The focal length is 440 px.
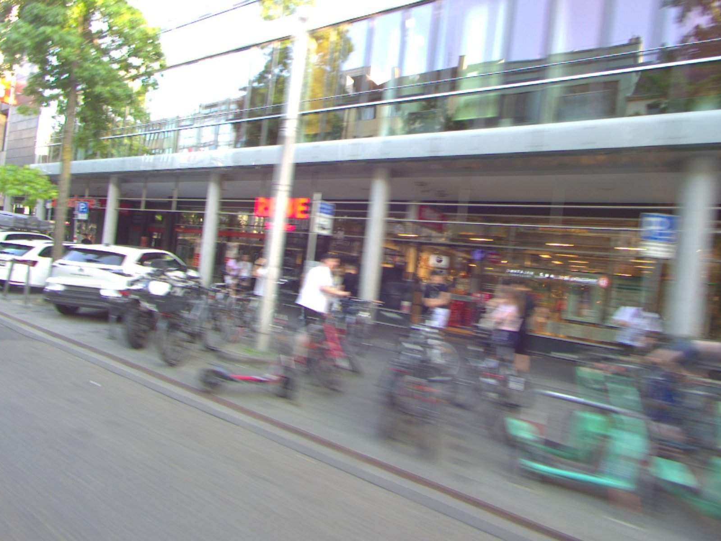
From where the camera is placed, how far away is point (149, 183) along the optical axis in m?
17.9

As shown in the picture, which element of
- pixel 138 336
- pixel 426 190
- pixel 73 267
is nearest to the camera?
pixel 138 336

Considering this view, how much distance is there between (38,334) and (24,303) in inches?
175

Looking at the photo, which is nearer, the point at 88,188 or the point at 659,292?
the point at 659,292

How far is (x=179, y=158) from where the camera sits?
14.9m

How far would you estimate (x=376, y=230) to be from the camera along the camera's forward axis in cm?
1073

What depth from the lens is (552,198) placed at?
10.8 meters

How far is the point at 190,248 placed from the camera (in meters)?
21.5

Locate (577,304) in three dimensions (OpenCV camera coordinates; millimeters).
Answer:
(5436, 810, 10772)

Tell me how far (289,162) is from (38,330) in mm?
5473

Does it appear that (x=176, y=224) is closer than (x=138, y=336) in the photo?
No

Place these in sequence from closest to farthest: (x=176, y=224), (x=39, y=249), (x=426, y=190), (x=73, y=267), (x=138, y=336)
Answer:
(x=138, y=336) → (x=73, y=267) → (x=426, y=190) → (x=39, y=249) → (x=176, y=224)

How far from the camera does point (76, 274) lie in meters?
9.32

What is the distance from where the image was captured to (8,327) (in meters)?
8.25

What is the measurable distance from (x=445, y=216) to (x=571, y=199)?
326 cm

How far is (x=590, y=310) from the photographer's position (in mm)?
10606

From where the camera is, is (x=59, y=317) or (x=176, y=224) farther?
(x=176, y=224)

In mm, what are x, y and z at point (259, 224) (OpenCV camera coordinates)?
(-5169, -2287, 23446)

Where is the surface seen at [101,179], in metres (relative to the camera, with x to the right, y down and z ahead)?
(-10.51, -3.57, 18.91)

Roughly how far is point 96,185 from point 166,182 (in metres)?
5.40

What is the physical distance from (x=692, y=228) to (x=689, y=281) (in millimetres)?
846

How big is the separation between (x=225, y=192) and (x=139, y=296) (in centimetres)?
1019

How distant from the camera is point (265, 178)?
13.7 meters
